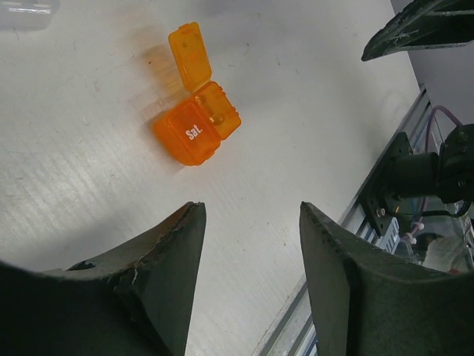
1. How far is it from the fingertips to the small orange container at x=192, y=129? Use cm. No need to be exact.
8 cm
